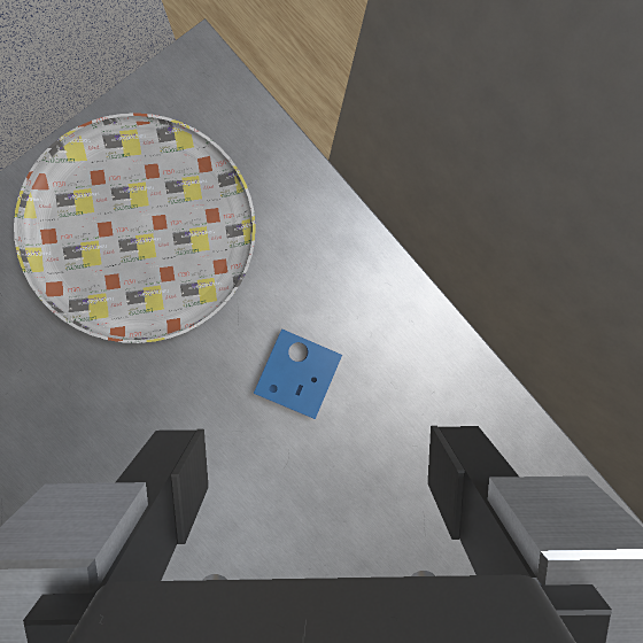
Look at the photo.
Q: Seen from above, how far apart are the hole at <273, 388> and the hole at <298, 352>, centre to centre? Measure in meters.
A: About 0.047 metres.
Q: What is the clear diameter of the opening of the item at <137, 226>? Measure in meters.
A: About 0.240 metres.
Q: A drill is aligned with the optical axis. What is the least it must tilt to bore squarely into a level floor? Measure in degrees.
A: About 6 deg.
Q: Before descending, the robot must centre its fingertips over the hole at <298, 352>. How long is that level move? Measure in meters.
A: About 0.029 metres.
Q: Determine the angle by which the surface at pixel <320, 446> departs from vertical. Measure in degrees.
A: About 90 deg.
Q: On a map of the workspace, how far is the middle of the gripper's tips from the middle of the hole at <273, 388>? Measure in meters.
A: About 0.024 metres.
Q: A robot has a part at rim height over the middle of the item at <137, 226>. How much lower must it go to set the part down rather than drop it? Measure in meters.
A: About 0.014 metres.
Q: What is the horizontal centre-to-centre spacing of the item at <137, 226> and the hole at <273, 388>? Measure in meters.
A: About 0.224 metres.
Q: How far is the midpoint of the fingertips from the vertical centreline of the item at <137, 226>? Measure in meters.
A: About 0.230 metres.
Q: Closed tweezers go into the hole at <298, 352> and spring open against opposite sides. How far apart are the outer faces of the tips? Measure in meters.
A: About 0.021 metres.
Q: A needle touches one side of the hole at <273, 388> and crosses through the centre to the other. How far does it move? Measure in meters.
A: About 0.009 metres.
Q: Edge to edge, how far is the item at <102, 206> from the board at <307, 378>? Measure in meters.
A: About 0.063 metres.
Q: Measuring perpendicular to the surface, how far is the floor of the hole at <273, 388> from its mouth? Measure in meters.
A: About 0.007 metres.
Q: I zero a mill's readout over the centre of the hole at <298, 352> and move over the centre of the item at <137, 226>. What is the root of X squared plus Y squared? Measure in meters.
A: About 0.216 metres.
